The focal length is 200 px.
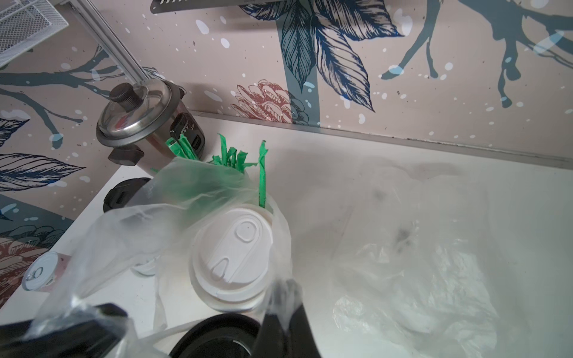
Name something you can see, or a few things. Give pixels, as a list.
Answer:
- white-lidded milk tea cup [232,251]
- black-lidded cup [217,337]

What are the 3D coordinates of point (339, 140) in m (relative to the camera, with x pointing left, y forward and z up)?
(-0.146, 0.535, 0.090)

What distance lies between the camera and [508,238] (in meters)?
0.350

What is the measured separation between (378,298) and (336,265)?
8.2 cm

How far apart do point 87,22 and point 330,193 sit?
79.8 cm

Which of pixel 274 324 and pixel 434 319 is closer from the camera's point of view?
pixel 274 324

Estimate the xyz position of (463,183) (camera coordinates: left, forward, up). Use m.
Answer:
(-0.370, 0.415, -0.012)

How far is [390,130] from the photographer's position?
52.3cm

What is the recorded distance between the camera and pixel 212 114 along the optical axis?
2.412 ft

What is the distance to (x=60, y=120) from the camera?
56.3 centimetres

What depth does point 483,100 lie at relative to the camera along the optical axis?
0.396 meters

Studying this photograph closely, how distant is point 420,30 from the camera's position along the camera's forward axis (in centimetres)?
35.2

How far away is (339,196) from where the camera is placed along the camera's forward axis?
45.3 centimetres

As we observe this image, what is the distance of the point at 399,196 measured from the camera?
42.6 cm

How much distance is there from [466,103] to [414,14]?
0.679ft

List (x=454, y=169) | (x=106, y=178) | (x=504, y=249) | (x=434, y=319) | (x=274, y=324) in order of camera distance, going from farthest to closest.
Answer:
(x=106, y=178) → (x=454, y=169) → (x=504, y=249) → (x=434, y=319) → (x=274, y=324)

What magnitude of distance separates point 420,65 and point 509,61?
0.419 ft

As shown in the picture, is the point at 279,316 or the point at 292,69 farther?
the point at 292,69
